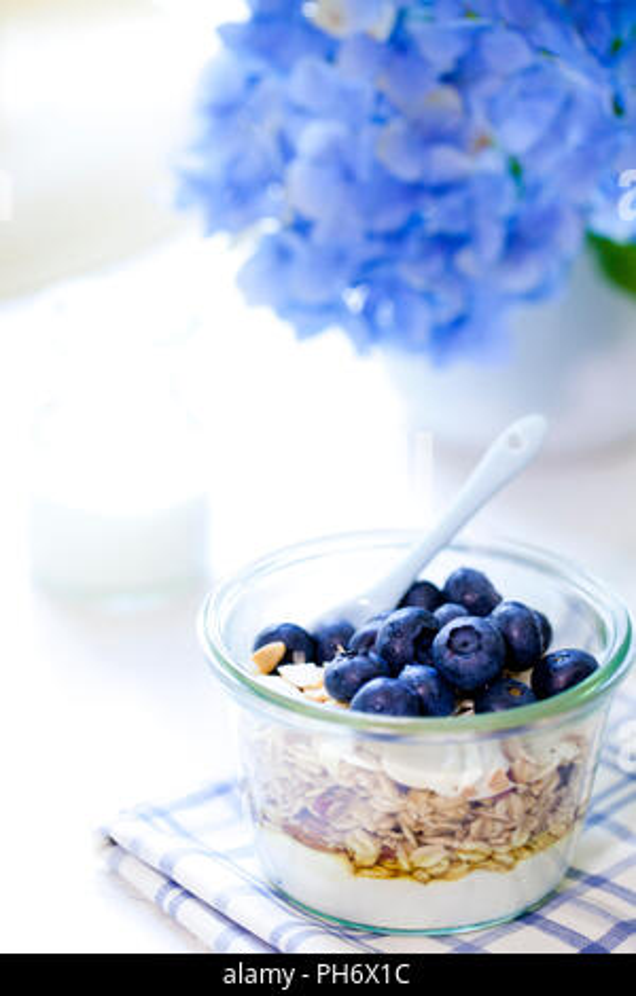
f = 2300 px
depth of the pile of blueberry at (437, 653)	571 millimetres
width of the blueberry at (469, 653) in scene	18 millimetres
farther from viewpoint the white plastic spoon vs the glass of milk	the glass of milk
the white yogurt at (408, 893) max extent	68 millimetres
length of the pile of blueberry at (437, 653)	83 millimetres
the glass of milk actual length	80 millimetres
distance camera to the granola	550 millimetres
the granola span	79 millimetres
